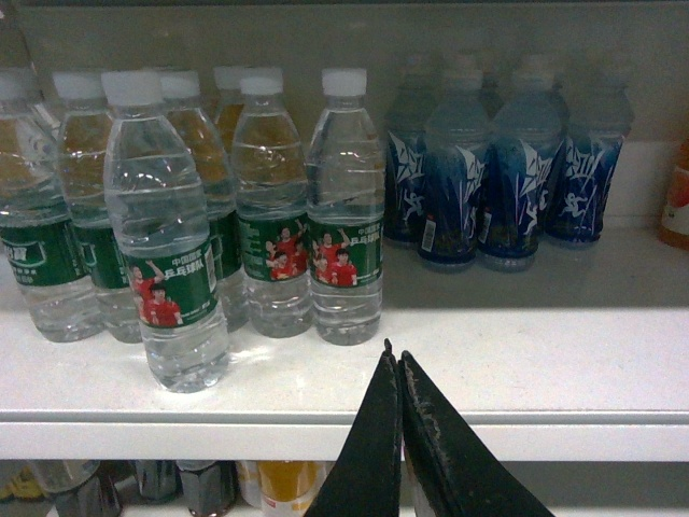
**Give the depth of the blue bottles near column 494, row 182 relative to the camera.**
The range from the camera to the blue bottles near column 494, row 182 is 0.467 metres.

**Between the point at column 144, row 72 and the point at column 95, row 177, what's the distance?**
Measured point to point, the point at column 144, row 72 and the point at column 95, row 177 are 0.106 metres apart.

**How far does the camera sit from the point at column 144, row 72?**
The estimated depth of the point at column 144, row 72 from the camera is 0.251 metres.

